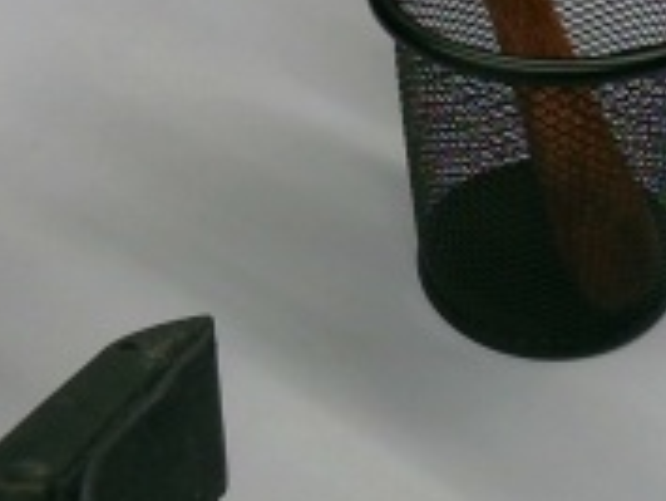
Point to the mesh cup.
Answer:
(460, 201)

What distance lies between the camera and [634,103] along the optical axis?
171 millimetres

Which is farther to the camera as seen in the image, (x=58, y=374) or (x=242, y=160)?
(x=242, y=160)

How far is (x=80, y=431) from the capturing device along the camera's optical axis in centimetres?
7.1

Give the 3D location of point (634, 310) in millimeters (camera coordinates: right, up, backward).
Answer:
(85, -17, -222)

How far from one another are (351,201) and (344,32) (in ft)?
0.355

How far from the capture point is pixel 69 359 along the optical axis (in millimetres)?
258

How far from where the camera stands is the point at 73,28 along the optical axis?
39.5 cm

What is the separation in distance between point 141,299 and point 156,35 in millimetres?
156

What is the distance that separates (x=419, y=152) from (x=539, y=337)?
62mm

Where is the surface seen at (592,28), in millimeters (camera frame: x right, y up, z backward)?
(75, 64, -232)

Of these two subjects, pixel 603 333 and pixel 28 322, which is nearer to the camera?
pixel 603 333

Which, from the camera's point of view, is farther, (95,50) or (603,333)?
(95,50)

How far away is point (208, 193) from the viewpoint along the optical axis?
0.302 meters

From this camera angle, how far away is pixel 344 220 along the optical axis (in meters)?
0.281

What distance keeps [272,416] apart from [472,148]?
0.312 feet

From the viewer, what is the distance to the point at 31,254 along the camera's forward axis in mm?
294

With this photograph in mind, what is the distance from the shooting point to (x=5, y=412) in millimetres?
247
